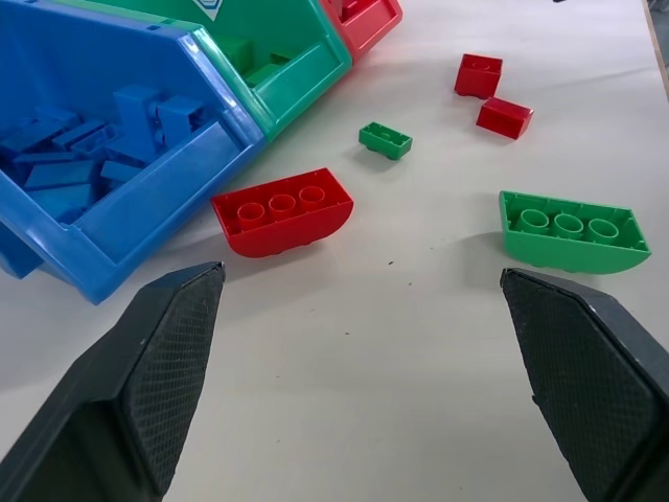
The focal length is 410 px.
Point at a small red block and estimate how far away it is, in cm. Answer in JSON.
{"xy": [503, 117], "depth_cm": 28.0}
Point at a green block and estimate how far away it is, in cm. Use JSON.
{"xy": [570, 235], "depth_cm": 18.8}
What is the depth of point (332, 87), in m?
0.333
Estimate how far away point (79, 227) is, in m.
0.154
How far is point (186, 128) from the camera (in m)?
0.204
